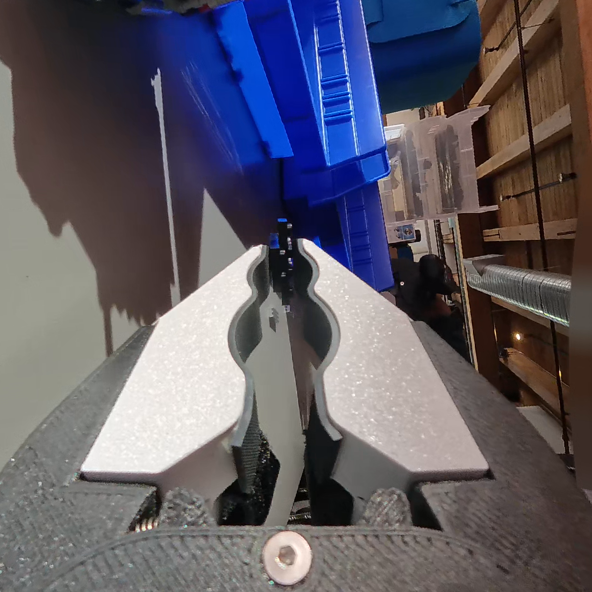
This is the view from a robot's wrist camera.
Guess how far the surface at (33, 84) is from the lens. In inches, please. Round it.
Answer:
Its depth is about 4 in.
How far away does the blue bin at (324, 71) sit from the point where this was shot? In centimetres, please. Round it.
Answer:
Around 39 cm.
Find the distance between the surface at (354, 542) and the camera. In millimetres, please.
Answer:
It's roughly 53 mm from the lens.
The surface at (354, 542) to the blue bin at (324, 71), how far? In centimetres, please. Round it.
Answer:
I'd say 42 cm.
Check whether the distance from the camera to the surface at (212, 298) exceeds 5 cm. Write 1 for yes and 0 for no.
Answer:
1
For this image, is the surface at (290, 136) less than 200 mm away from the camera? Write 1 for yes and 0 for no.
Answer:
0
